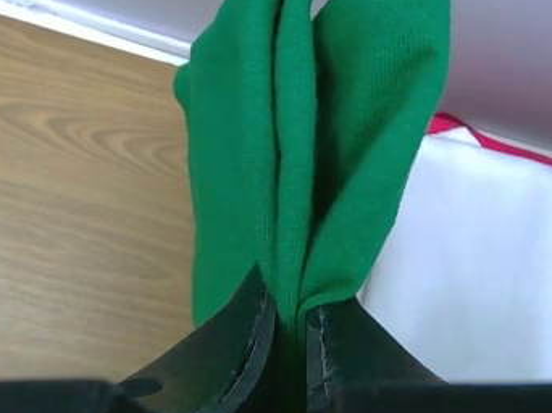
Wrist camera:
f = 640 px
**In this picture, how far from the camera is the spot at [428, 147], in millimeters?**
It's 368 mm away.

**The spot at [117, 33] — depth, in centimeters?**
44.5 cm or so.

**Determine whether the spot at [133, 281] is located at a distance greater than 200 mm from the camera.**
Yes

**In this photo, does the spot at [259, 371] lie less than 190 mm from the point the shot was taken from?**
Yes

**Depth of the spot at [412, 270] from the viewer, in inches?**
The camera is 13.8 in from the spot at [412, 270].

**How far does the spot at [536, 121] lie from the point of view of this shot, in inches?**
Maybe 16.9 in.

